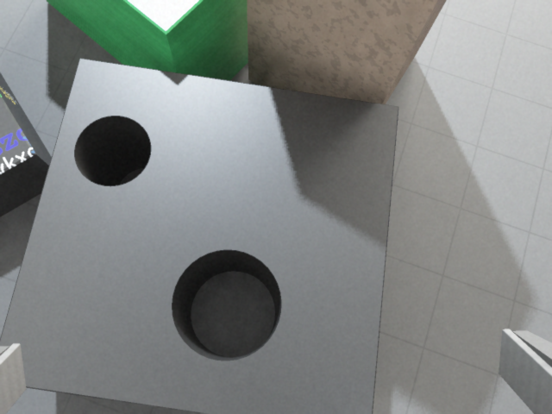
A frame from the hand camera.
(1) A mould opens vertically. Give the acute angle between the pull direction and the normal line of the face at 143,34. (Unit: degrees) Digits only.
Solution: 90
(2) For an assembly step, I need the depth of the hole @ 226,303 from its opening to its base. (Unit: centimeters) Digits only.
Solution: 5.8
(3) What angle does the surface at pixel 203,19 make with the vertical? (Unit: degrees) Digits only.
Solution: 0
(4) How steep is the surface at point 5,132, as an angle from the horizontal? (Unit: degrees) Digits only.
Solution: 0
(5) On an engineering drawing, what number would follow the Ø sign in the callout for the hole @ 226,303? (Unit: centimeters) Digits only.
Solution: 4.0
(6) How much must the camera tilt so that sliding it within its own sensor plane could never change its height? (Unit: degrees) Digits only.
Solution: 16
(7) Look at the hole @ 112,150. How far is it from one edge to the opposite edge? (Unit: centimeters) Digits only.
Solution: 3.0
